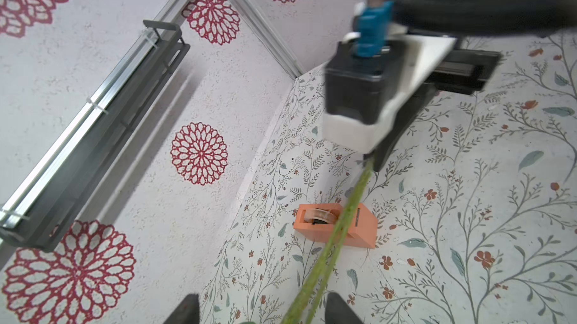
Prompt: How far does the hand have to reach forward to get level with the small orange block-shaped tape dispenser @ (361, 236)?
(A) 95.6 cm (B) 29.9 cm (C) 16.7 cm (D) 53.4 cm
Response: C

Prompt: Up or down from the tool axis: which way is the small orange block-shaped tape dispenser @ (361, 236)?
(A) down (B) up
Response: A

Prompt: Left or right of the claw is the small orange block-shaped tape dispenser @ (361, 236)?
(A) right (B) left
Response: A

